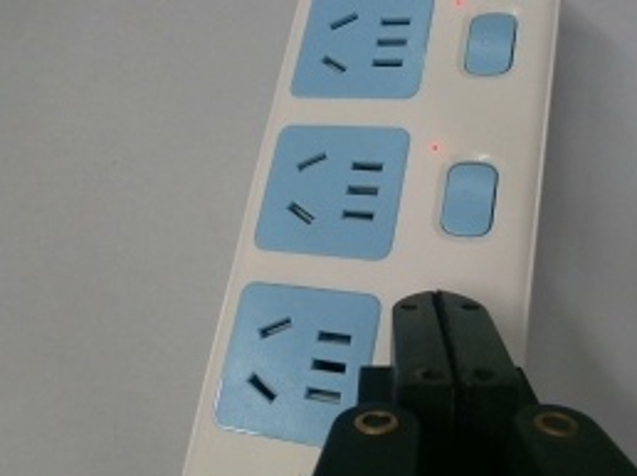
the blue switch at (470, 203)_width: 1 cm.
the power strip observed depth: 12 cm.
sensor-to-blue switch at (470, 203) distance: 12 cm.
